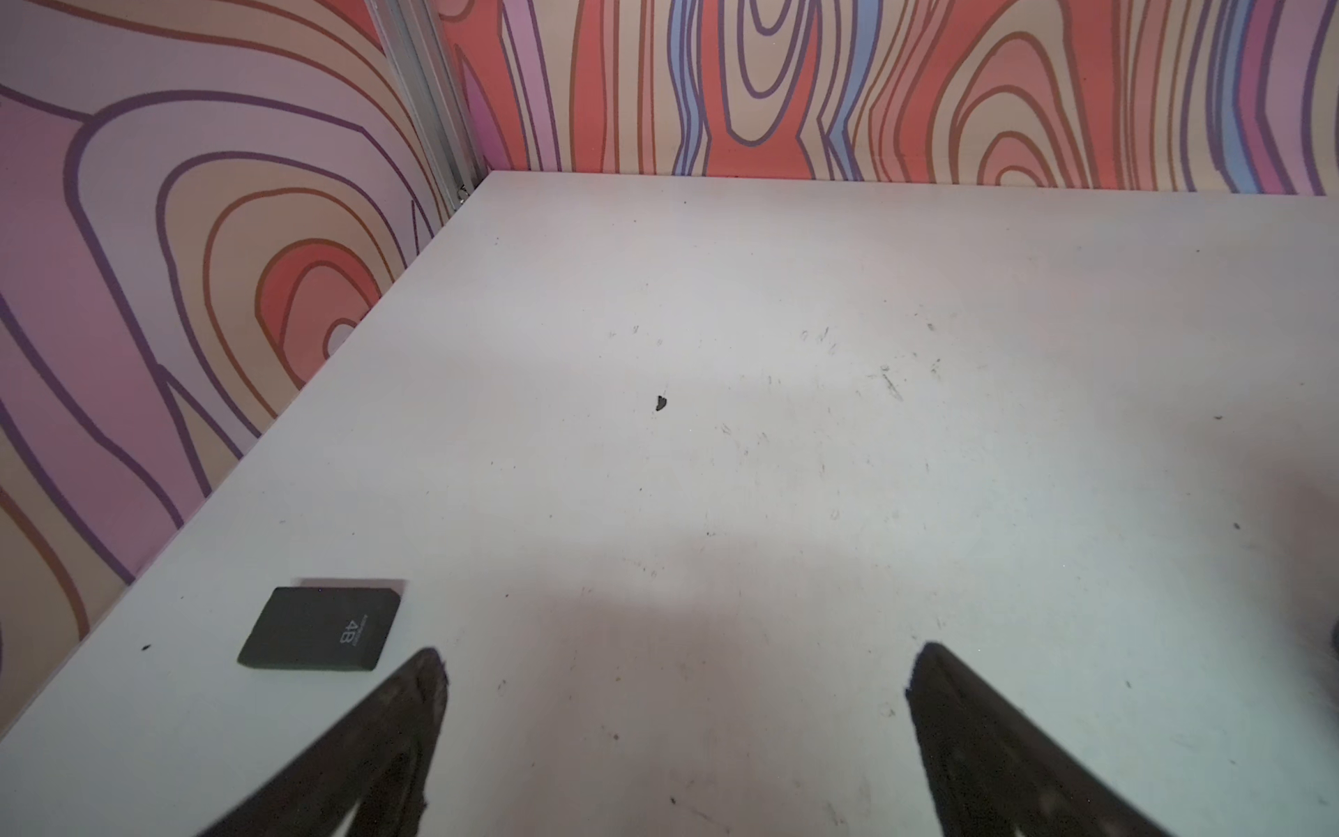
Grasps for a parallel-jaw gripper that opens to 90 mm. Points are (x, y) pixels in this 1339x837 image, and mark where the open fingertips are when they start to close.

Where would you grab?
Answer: [[290, 695], [352, 577]]

